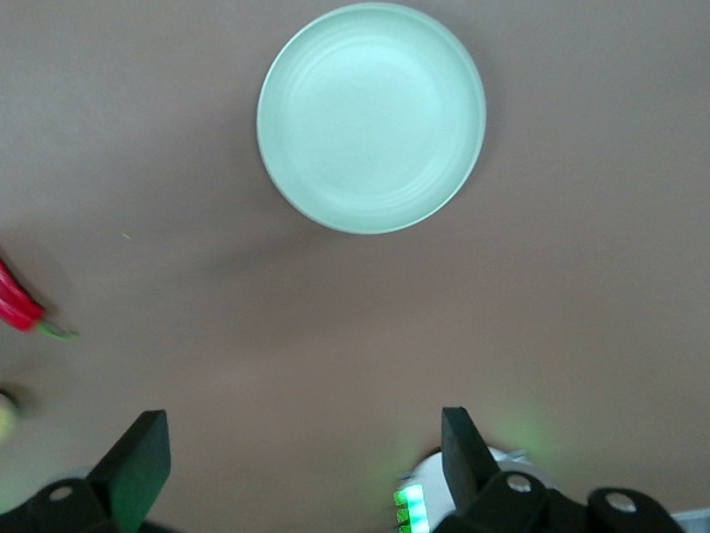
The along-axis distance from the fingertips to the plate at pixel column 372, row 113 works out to 0.326m.
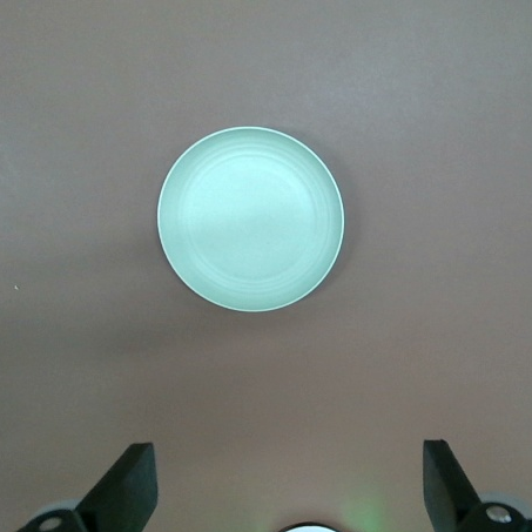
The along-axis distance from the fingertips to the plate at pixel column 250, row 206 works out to 0.412m.
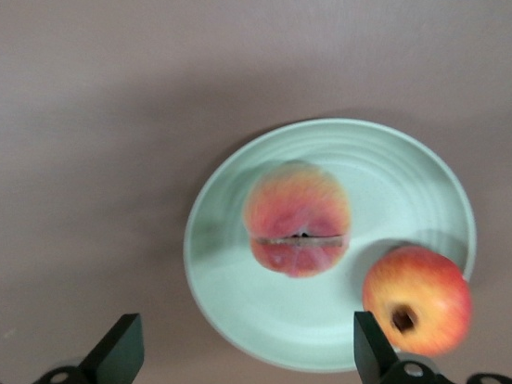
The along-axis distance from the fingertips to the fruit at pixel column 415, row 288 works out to 0.080m.
